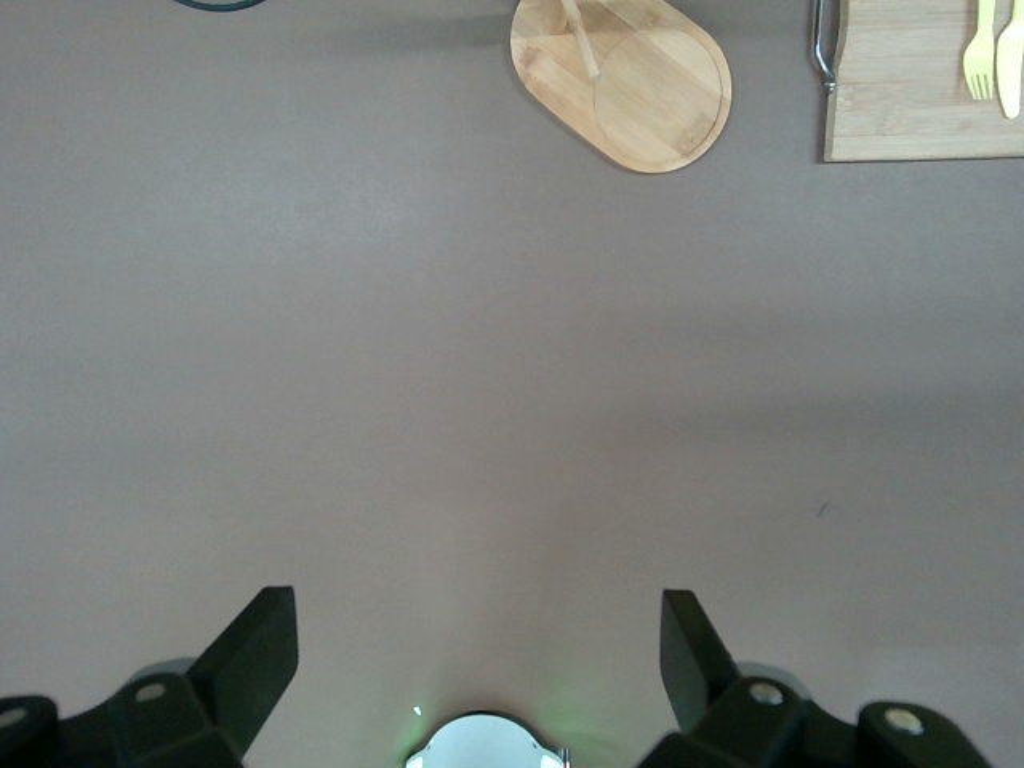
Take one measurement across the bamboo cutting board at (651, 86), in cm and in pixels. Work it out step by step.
Actual size ≈ 18.8 cm
Edge pixels: (527, 86), (730, 86)
Size in pixels = 730 − 527 = 203 px
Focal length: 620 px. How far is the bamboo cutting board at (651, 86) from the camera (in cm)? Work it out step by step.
Distance = focal length × actual size ÷ size in pixels = 620 × 18.8 ÷ 203 = 57.4 cm
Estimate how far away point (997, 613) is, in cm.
69.5
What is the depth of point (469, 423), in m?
0.66
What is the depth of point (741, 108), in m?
0.58
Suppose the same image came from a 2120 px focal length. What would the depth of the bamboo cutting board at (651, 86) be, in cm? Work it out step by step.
Distance = focal length × actual size ÷ size in pixels = 2120 × 18.8 ÷ 203 = 196.3 cm
